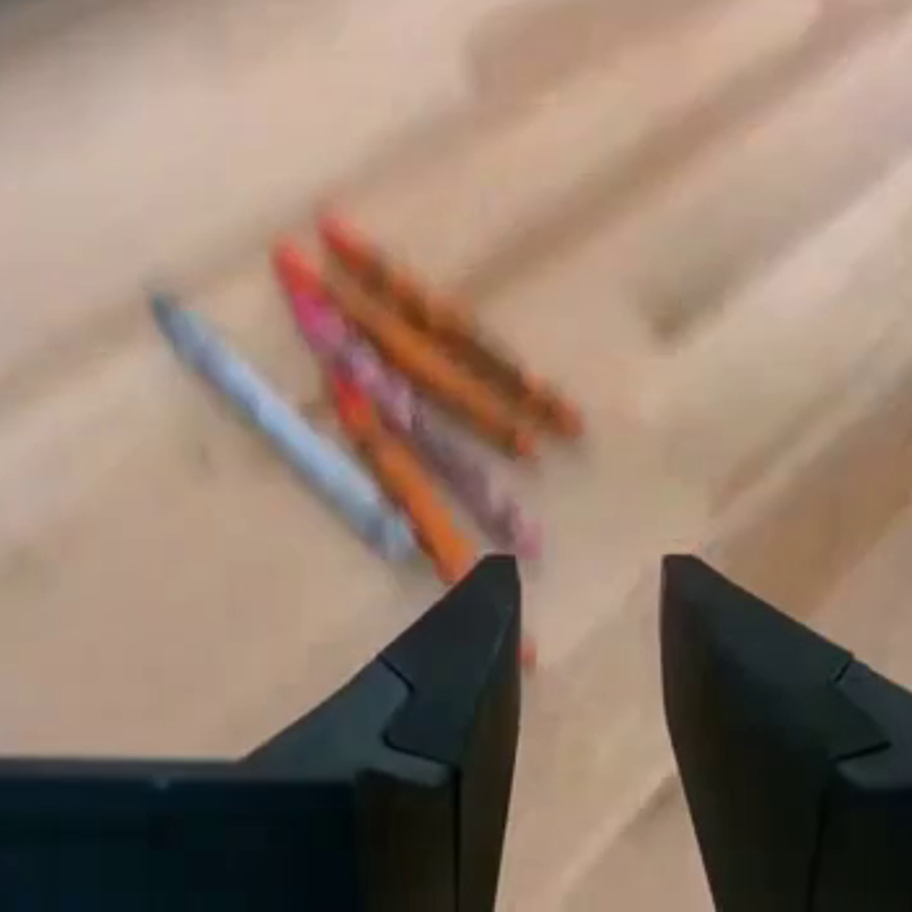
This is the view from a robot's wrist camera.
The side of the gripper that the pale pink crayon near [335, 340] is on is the left.
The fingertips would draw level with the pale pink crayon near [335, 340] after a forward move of 5 in.
